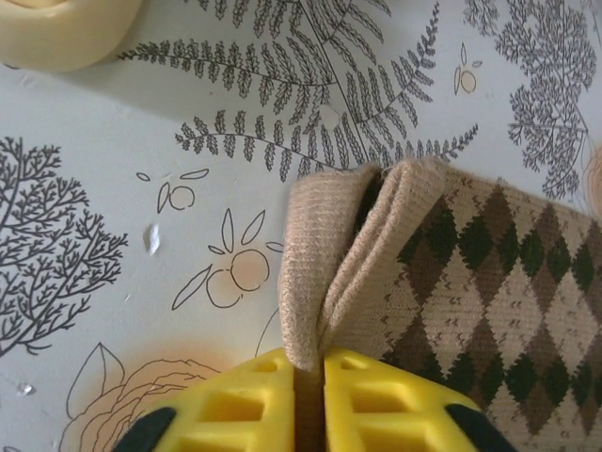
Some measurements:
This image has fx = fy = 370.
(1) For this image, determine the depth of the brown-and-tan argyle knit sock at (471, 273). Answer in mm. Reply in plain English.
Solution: Looking through the camera, the brown-and-tan argyle knit sock at (471, 273) is about 114mm away.
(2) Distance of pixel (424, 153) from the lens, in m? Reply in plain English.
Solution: Seen from the camera, pixel (424, 153) lies at a depth of 0.119m.
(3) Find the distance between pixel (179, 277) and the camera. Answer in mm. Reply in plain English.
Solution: The depth of pixel (179, 277) is 88mm.
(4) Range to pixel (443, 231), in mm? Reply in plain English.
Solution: Seen from the camera, pixel (443, 231) lies at a depth of 111mm.
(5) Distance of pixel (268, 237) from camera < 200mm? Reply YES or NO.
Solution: YES
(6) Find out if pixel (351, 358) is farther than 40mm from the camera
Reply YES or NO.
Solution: YES
